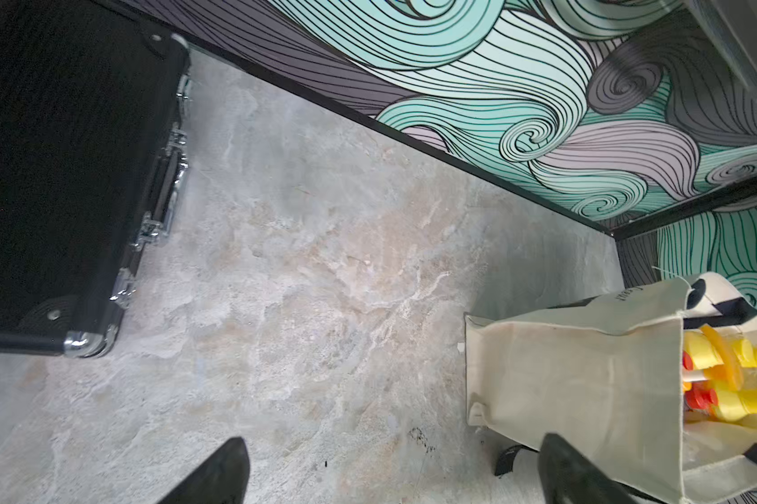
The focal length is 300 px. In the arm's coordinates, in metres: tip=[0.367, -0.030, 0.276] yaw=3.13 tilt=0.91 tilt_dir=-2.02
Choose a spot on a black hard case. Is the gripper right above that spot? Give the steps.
Black hard case: at (61, 162)
Spot straight below the gripper: (271, 404)
Error right in the picture ~ -0.185 m
Error up in the picture ~ 0.174 m
Picture right, in the arm's axes = (cos(yaw), sin(yaw)) = (cos(3.13), sin(3.13)) = (-1.000, 0.012)
Picture up, in the arm's axes = (-sin(yaw), cos(yaw)) = (-0.012, -1.000)
Move = error right * picture right + error up * picture up = -0.185 * (-1.000, 0.012) + 0.174 * (-0.012, -1.000) = (0.183, -0.176) m
New position = tip + move = (0.367, -0.030) + (0.183, -0.176) = (0.550, -0.206) m
Length of the move = sqrt(0.183**2 + (-0.176)**2) = 0.254 m
Lined up (within 0.02 m)? 0.254 >= 0.02, so no
